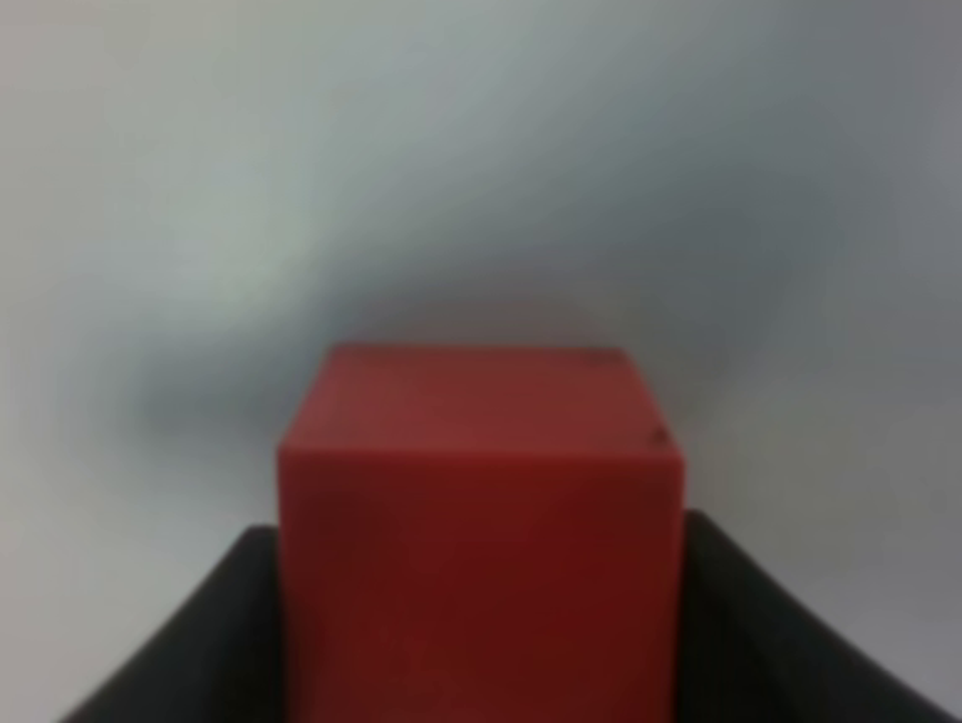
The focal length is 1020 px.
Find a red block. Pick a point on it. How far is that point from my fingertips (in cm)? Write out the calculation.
Where the fingertips would meet: pixel (450, 576), depth ≈ 12.0 cm
Red block: pixel (483, 497), depth ≈ 10.2 cm
Ahead = object depth - fingertip depth = 10.2 - 12.0 = -1.8 cm
Right of the fingertips ≈ 0.3 cm
Down from the fingertips ≈ -1.2 cm
Straight-line distance = √(ahead² + right² + down²) = √((-1.8)² + 0.3² + (-1.2)²) = 2.2 cm
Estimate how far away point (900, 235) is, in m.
0.130
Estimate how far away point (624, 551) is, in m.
0.103
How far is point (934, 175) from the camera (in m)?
0.128
